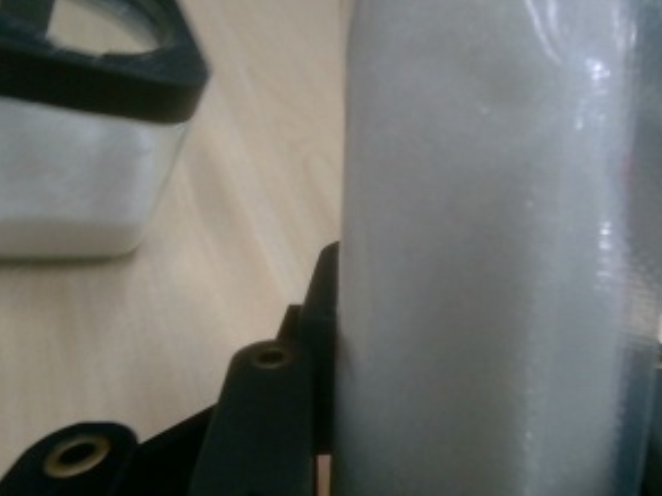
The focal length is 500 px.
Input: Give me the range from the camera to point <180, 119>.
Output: Roughly 155 millimetres from the viewpoint.
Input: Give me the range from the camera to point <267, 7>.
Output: Roughly 438 millimetres from the viewpoint.
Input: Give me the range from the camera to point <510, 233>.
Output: Roughly 53 millimetres from the viewpoint.
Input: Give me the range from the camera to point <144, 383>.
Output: Roughly 171 millimetres from the viewpoint.
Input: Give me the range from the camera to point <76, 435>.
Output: Roughly 67 millimetres from the viewpoint.
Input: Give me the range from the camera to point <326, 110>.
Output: Roughly 365 millimetres from the viewpoint.
